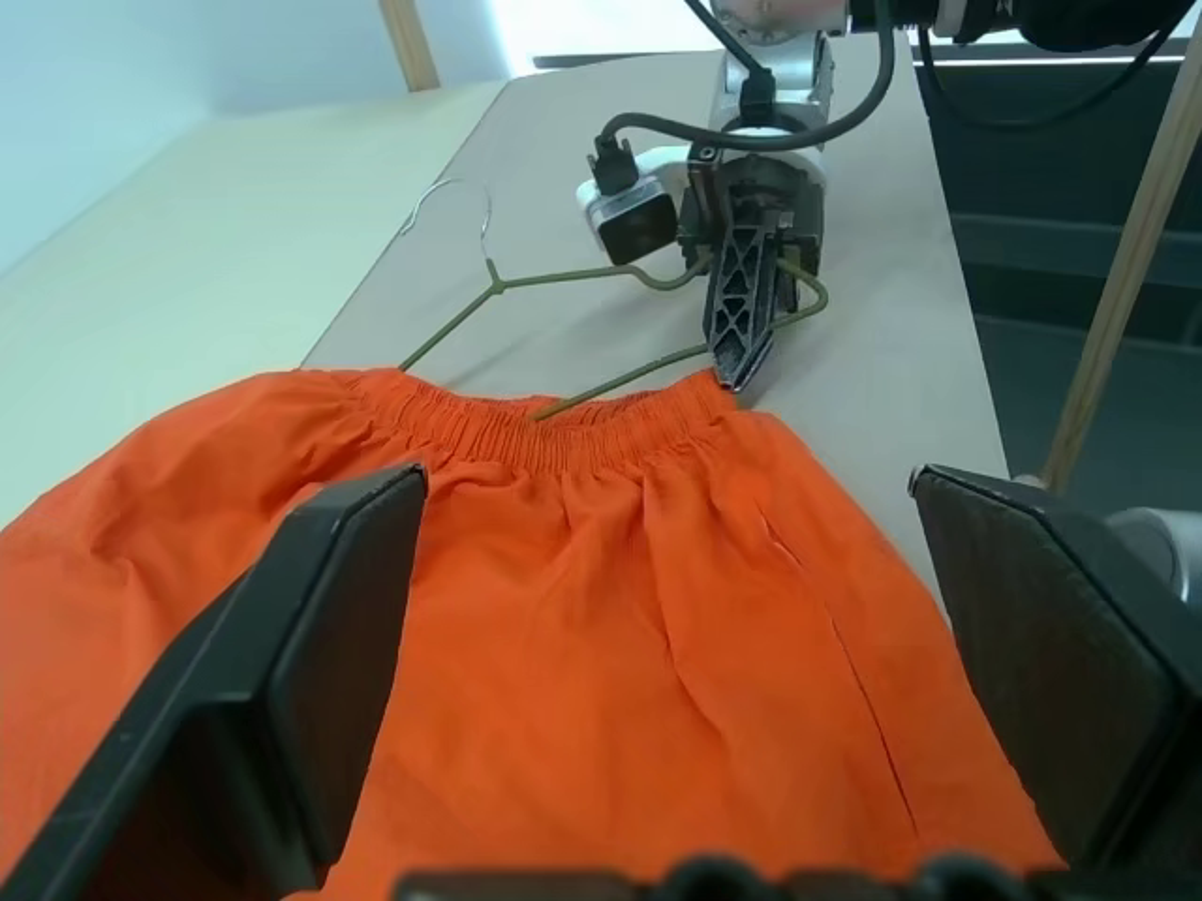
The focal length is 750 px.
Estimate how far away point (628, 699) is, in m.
0.268
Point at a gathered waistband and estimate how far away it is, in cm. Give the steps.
Position in the image: (598, 432)
Edge pixels: (380, 420), (712, 420)
Apparent size = 712 − 380 = 332 px
Physical size ≈ 16.3 cm
Depth = focal length × physical size / apparent size = 750 × 16.3 / 332 = 36.8 cm
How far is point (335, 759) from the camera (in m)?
0.071
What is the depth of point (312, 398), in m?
0.371
